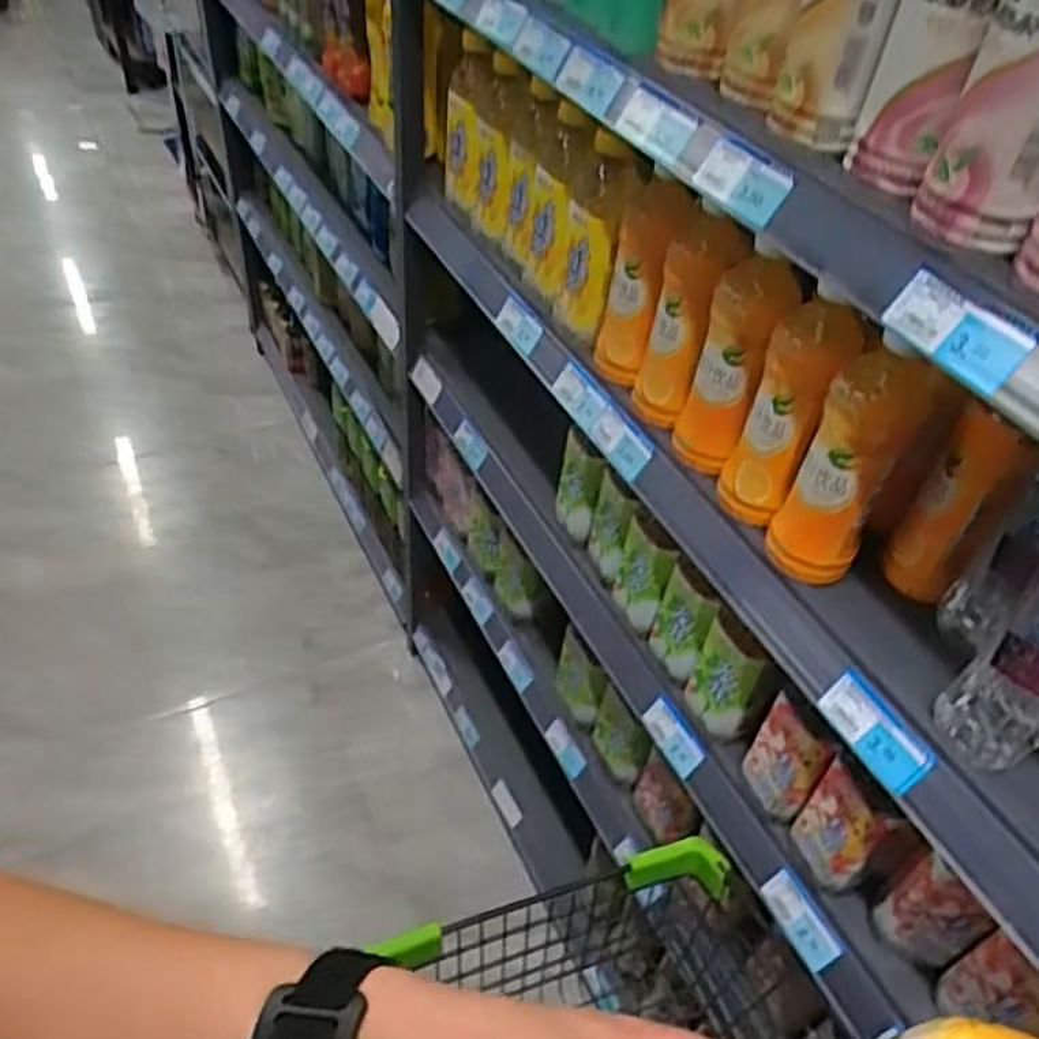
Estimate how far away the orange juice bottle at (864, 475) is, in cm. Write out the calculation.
Opposite edges: (915, 353), (796, 580)
True size ≈ 18.5 cm
Size in pixels = √((915 - 796)² + (580 - 353)²) = 256 px
Focal length ≈ 860 px
Distance = focal length · true size / size in pixels = 860 · 18.5 / 256 = 62.1 cm
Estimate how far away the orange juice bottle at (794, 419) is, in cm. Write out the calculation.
Opposite edges: (837, 299), (727, 511)
True size ≈ 18.1 cm
Size in pixels = √((837 - 727)² + (511 - 299)²) = 239 px
Distance = focal length · true size / size in pixels = 860 · 18.1 / 239 = 65.1 cm
